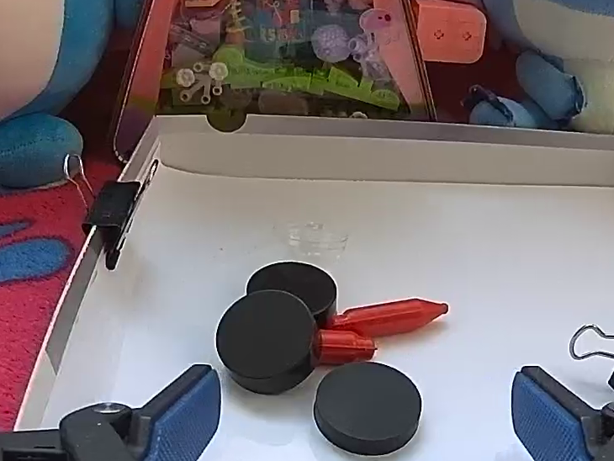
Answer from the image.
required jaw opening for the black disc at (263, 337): 32 mm
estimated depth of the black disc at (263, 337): 193 mm
